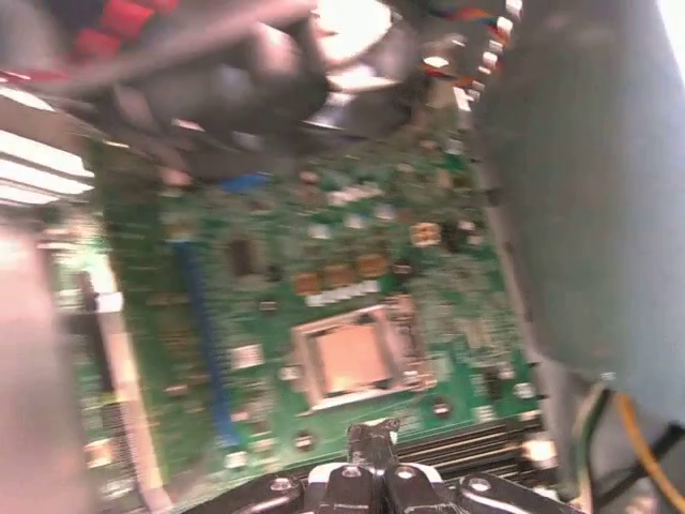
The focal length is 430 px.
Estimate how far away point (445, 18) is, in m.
0.148
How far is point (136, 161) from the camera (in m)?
0.206
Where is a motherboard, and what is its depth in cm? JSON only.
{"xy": [319, 297], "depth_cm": 22.7}
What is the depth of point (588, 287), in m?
0.147
